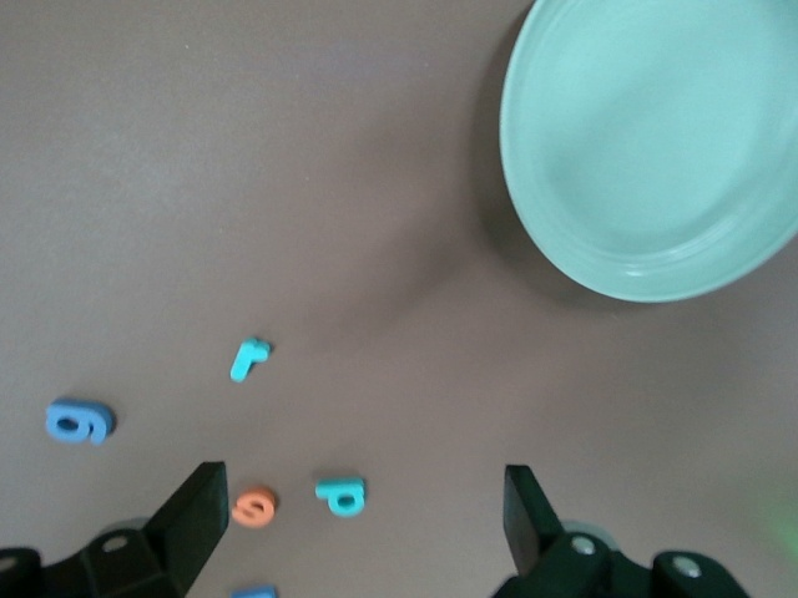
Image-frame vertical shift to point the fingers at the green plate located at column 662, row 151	up
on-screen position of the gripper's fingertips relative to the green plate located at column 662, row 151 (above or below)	below
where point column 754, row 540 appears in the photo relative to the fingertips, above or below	below
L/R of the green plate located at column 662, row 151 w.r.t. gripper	right
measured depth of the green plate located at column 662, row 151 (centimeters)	27
